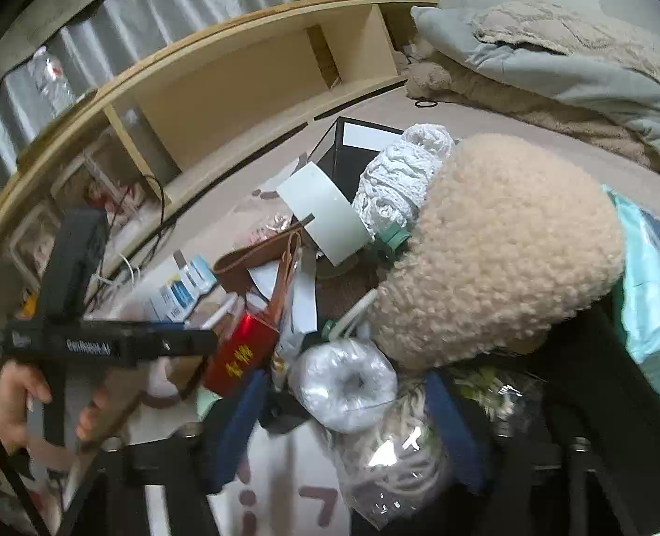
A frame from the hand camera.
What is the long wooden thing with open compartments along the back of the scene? A wooden shelf unit
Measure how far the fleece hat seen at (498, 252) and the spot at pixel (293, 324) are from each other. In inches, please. 4 in
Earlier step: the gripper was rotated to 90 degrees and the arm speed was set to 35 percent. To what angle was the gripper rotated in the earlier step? The gripper was rotated to 90 degrees.
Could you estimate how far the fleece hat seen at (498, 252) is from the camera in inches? 3 in
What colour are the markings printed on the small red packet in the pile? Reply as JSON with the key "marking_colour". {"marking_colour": "gold"}
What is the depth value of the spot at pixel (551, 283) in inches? 3 in
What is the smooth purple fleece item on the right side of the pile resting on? It isn't smooth or purple; it's fuzzy and beige.
